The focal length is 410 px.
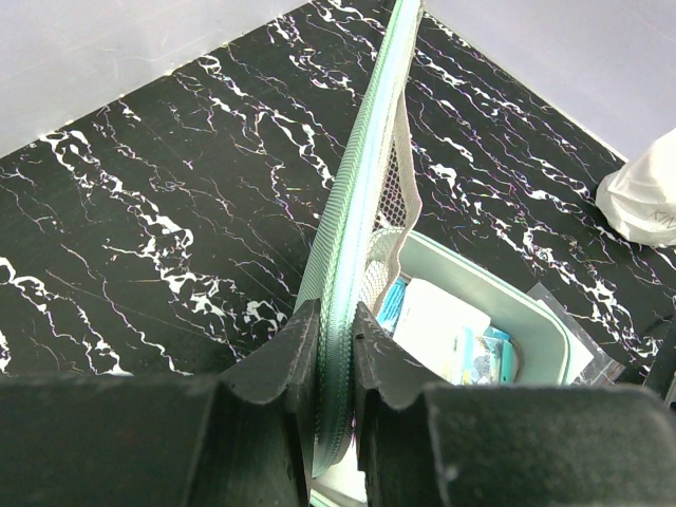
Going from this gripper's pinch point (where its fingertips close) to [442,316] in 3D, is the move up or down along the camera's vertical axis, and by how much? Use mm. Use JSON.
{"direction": "down", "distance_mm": 41}

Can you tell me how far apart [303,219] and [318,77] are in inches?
9.35

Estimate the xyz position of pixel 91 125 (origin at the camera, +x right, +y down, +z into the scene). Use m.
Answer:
(-0.295, -0.157, 0.485)

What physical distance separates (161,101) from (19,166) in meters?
0.174

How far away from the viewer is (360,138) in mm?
153

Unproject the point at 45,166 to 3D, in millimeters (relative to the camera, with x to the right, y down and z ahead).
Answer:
(-326, -101, 452)

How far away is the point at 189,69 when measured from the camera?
1.804 feet

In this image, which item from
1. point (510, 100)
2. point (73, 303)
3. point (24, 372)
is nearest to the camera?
point (24, 372)

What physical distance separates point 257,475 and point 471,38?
802 millimetres

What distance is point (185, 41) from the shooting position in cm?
52.7

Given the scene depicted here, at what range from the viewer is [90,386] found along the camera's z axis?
0.034 m

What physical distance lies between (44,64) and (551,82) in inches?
28.46

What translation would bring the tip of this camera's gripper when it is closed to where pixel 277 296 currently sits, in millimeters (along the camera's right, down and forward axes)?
(-65, 22, 293)

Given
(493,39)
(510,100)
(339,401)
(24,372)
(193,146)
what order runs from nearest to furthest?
1. (339,401)
2. (24,372)
3. (193,146)
4. (510,100)
5. (493,39)

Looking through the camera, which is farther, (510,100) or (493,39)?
(493,39)

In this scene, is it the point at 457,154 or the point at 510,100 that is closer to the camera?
the point at 457,154

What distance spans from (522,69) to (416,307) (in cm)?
52.6

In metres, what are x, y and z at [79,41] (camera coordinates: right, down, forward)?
(-0.270, -0.224, 0.423)

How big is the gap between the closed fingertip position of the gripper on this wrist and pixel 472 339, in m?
0.292

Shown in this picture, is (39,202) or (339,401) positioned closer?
(339,401)

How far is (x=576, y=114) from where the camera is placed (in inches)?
26.90

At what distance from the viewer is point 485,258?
1.690 ft

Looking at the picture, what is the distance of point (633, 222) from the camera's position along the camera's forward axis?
54.0cm

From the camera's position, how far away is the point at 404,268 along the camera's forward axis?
447 millimetres

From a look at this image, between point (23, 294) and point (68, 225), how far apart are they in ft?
0.264

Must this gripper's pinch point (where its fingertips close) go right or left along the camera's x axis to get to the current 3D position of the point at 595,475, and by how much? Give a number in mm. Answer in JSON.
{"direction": "right", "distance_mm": 21}

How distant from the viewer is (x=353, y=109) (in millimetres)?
578
